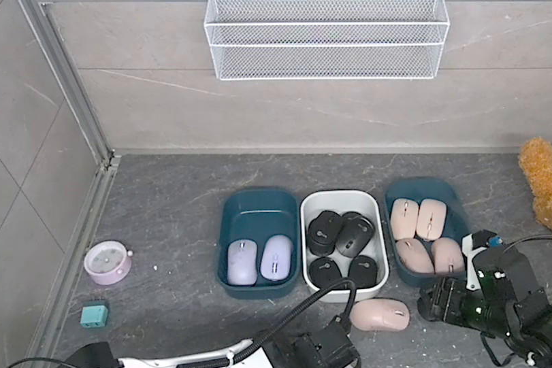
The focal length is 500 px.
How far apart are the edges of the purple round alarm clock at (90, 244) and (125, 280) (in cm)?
11.2
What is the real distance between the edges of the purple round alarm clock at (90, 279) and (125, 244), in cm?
9.5
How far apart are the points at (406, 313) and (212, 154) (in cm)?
61.2
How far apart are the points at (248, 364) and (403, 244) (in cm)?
54.1
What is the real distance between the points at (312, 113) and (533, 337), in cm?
75.2
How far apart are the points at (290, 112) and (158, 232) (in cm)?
41.1
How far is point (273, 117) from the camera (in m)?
1.19
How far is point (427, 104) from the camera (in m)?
1.17
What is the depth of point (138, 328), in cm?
94.4
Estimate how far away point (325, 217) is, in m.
1.04
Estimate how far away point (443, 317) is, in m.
0.71
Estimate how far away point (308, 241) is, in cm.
100.6
